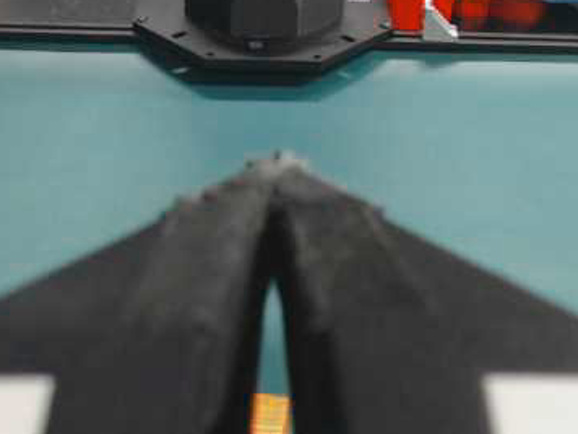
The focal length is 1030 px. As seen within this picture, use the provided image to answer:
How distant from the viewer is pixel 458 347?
69 mm

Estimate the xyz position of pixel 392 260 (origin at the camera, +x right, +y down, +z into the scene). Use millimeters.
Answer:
(8, 3, 81)

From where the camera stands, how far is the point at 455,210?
2.025 ft

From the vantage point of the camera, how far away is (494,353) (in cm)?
6.9

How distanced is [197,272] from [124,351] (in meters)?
0.013

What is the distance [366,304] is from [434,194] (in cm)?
56.4

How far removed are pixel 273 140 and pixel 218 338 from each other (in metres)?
0.598

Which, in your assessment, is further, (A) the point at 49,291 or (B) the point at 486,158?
(B) the point at 486,158

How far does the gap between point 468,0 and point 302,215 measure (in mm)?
775

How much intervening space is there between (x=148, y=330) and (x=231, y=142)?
23.46 inches

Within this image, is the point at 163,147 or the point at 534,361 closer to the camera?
the point at 534,361

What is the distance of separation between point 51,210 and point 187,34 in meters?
0.200

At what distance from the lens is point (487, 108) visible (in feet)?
2.372

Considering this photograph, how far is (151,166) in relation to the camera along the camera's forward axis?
0.634 metres

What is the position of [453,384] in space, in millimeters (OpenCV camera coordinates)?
(10, 10, 65)

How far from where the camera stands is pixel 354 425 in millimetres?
62

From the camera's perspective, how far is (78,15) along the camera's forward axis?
2.608 feet

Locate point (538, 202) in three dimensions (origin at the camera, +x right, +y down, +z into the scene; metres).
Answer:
(0.151, -0.009, 0.633)

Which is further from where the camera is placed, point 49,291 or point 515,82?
point 515,82

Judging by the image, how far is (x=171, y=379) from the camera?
6.5 cm

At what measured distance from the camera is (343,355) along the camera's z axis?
6.8cm
